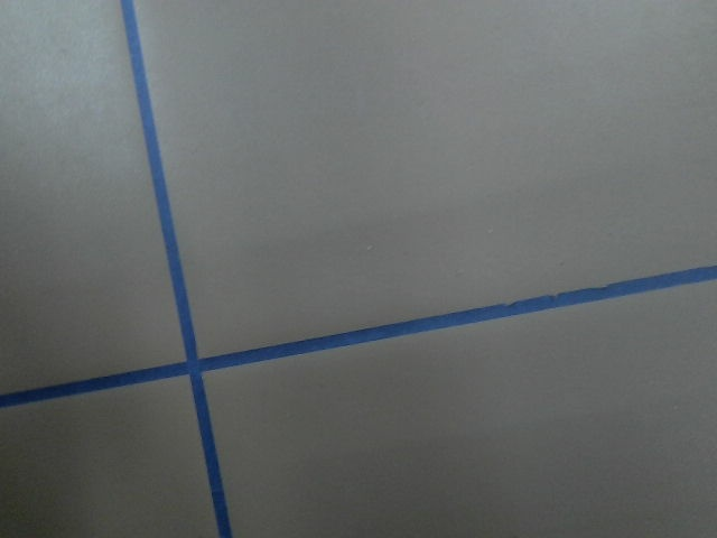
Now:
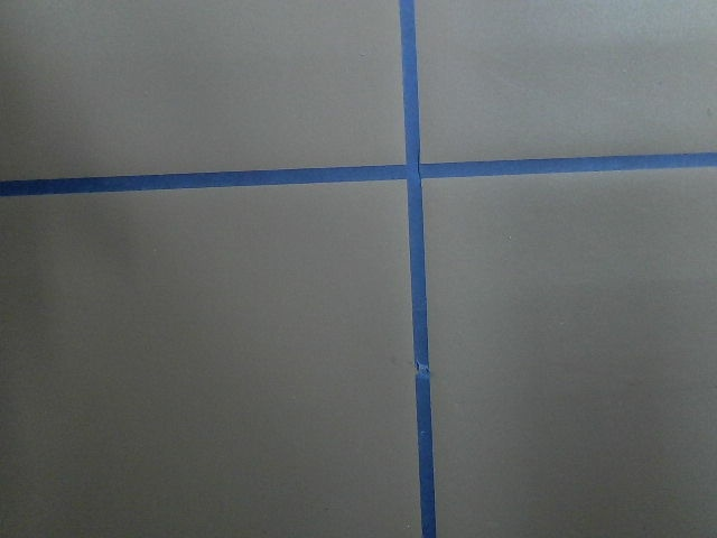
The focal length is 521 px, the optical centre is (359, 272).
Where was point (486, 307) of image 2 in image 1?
[279, 480]
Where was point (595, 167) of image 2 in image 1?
[360, 337]
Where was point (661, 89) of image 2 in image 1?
[412, 255]
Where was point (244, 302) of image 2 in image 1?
[70, 497]
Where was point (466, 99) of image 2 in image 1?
[234, 293]
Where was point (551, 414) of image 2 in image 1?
out of view
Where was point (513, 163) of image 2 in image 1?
[284, 344]
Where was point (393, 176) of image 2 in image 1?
[180, 371]
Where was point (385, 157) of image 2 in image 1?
[171, 355]
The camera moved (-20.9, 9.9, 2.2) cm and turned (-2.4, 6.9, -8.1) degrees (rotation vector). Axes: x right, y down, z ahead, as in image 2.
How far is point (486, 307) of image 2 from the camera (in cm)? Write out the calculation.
In image 1: (279, 480)
Lens distortion: small
Corrected for the turn = (279, 480) rotated by (2.4, -6.9, 8.1) degrees = (187, 443)
Shift in x = 187 − 486 = -299 px
Pixels from centre = 187 − 359 = -172 px
Depth = (focal length × move right − pixels from centre × move ahead) ÷ shift = (521 × (-20.9) − (-172) × 2.2) ÷ (-299) = (-10888.9 − (-378.4)) ÷ (-299) = -10510.5 ÷ (-299) = 35.2 cm
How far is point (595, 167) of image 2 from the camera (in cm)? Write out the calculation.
In image 1: (360, 337)
Lens distortion: small
Corrected for the turn = (360, 337) rotated by (2.4, -6.9, 8.1) degrees = (290, 310)
Shift in x = 290 − 595 = -305 px
Pixels from centre = 290 − 359 = -69 px
Depth = (focal length × move right − pixels from centre × move ahead) ÷ shift = (521 × (-20.9) − (-69) × 2.2) ÷ (-305) = (-10888.9 − (-151.8)) ÷ (-305) = -10737.1 ÷ (-305) = 35.2 cm
